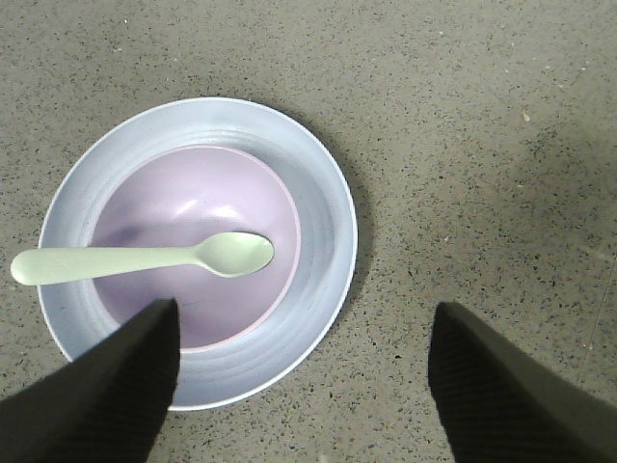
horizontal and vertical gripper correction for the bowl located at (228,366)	left by 5.2 cm, down by 13.7 cm
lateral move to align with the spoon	left by 5.2 cm
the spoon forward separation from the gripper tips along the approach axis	20.1 cm
